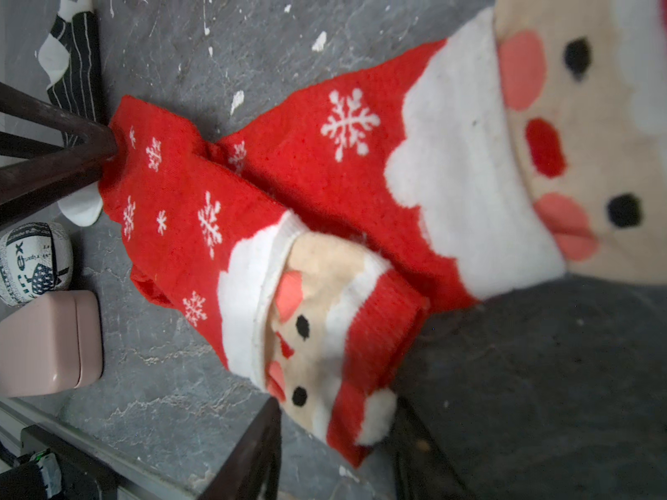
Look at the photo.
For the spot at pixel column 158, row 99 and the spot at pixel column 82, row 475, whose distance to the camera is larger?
The spot at pixel column 82, row 475
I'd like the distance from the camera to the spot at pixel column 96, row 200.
21.6 centimeters
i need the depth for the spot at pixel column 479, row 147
7.5 centimeters
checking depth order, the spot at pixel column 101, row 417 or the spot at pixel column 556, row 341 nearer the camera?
The spot at pixel column 556, row 341
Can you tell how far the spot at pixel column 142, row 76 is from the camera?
19.4 centimeters
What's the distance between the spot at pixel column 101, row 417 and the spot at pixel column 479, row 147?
30.2 centimeters
